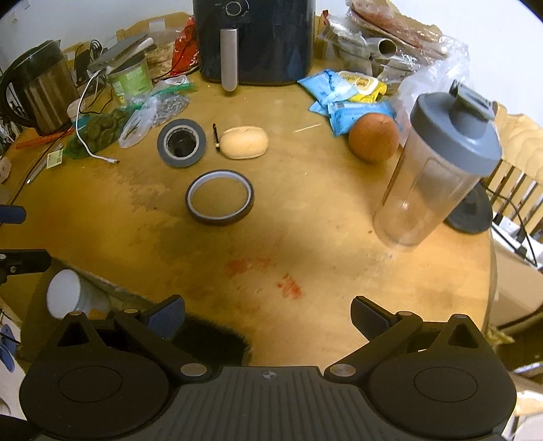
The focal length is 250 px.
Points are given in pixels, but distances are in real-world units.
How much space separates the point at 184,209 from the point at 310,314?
203 millimetres

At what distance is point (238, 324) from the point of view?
0.247m

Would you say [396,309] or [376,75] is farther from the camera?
[376,75]

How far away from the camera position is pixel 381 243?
29.2cm

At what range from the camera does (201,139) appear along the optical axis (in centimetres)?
34.1

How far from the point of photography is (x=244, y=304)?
258mm

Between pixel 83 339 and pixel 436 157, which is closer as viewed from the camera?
pixel 83 339

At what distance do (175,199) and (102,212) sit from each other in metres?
0.122

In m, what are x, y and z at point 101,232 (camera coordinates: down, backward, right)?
(-0.005, -0.304, -0.236)

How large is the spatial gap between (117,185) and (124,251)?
129 mm

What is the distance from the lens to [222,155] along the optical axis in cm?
37.0

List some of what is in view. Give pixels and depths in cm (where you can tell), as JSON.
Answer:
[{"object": "kettle", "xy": [41, 88]}, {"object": "shaker bottle", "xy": [437, 170], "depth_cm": 17.4}, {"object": "orange", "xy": [373, 137], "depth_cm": 32.3}]

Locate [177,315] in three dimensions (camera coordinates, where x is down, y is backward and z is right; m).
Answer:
(0.038, -0.116, -0.045)

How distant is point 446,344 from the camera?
0.058 metres

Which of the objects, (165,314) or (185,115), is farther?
(185,115)

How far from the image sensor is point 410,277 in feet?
0.879

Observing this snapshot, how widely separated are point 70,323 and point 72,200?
1.280 ft

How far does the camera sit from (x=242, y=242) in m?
0.295
